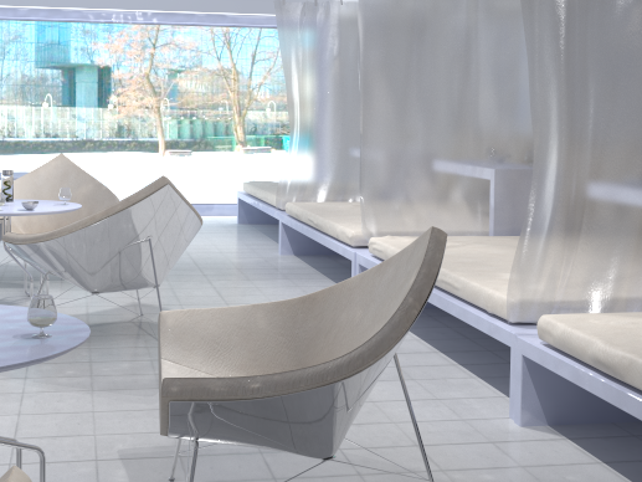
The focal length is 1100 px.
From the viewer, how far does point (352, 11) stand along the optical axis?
805 cm

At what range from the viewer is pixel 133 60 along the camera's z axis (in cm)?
1219

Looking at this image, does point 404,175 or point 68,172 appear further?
point 68,172

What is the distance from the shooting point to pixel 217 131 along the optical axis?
12499 mm

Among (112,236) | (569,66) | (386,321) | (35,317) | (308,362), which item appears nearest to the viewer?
(35,317)

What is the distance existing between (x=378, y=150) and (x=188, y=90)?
22.3 ft

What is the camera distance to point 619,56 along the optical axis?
3.78 m

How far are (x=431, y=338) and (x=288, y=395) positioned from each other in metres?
2.87

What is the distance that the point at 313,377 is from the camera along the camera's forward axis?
243 cm

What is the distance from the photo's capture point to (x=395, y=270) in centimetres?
296

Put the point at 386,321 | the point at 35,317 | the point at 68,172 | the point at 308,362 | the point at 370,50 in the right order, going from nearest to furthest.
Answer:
the point at 35,317 < the point at 386,321 < the point at 308,362 < the point at 370,50 < the point at 68,172

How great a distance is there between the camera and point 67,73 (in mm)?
12061

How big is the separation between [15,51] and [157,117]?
67.3 inches

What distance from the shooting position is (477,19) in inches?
234

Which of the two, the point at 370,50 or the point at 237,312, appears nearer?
the point at 237,312

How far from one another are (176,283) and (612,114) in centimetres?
349

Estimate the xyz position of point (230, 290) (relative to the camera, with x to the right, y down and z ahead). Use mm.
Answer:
(-532, 285, 6484)

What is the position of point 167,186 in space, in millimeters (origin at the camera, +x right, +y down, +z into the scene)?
(-679, -238, 4838)

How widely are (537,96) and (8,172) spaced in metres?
3.06

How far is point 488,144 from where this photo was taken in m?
6.07

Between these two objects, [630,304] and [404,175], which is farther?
[404,175]

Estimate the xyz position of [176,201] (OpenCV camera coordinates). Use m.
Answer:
(-0.65, -0.18, 4.94)

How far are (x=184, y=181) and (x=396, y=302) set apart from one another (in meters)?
9.88
